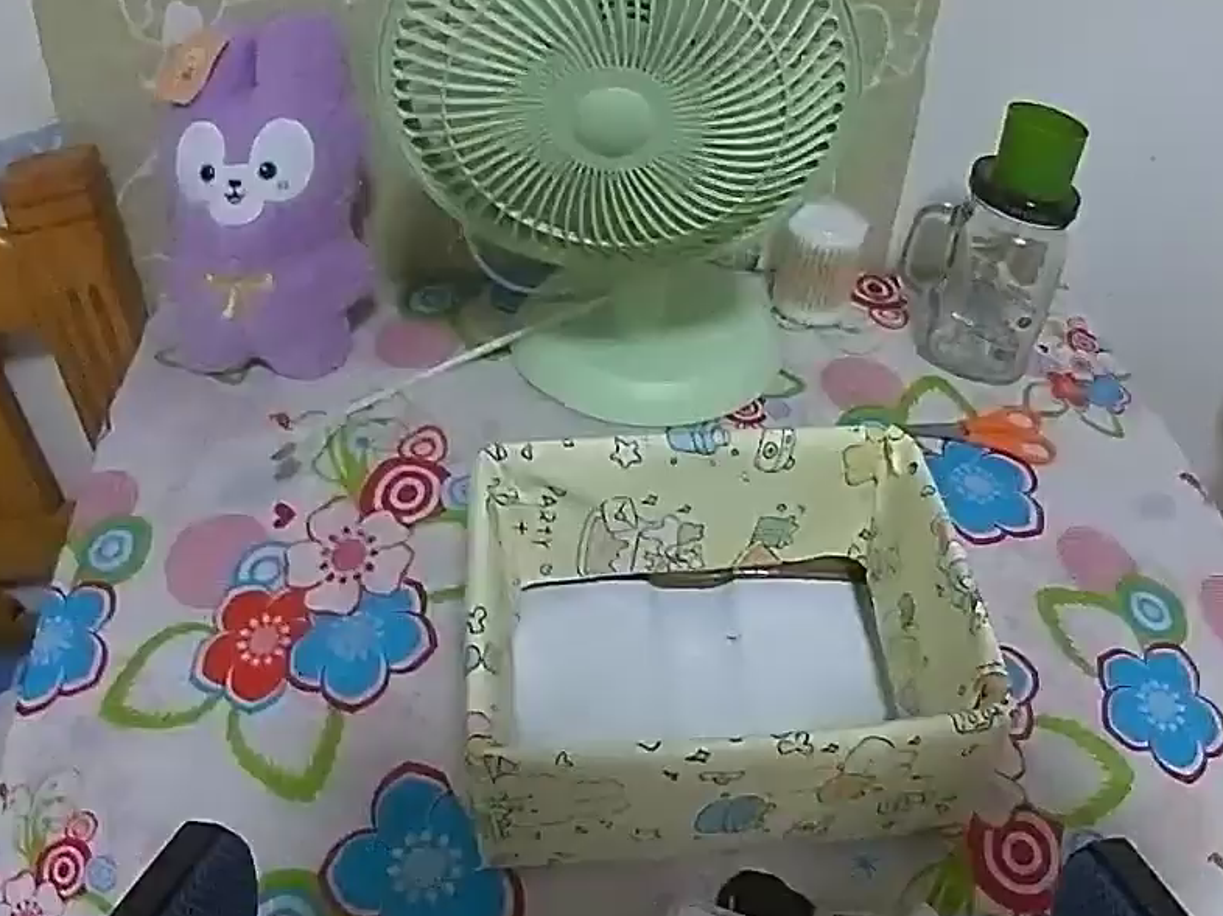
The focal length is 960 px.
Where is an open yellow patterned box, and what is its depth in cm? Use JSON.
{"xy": [735, 787], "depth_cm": 32.8}
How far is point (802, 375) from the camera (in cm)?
60.2
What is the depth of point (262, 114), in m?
0.485
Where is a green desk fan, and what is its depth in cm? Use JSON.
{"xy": [626, 126], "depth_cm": 37.4}
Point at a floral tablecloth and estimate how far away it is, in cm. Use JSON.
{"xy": [1155, 702], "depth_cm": 44.9}
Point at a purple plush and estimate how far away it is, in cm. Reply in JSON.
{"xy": [260, 204], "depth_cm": 49.8}
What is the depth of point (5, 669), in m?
0.741
